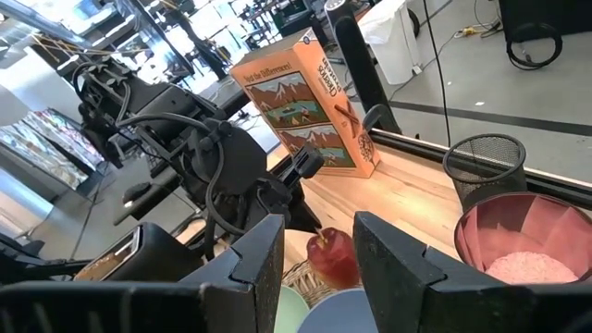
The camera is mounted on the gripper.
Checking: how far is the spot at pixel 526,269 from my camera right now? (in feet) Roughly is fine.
The depth of the spot at pixel 526,269 is 1 foot.
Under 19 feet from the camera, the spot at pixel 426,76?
Yes.
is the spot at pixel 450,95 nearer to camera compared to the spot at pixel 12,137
Yes.
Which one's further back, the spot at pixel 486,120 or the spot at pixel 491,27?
Given the spot at pixel 486,120 and the spot at pixel 491,27, the farther one from the lens is the spot at pixel 491,27.
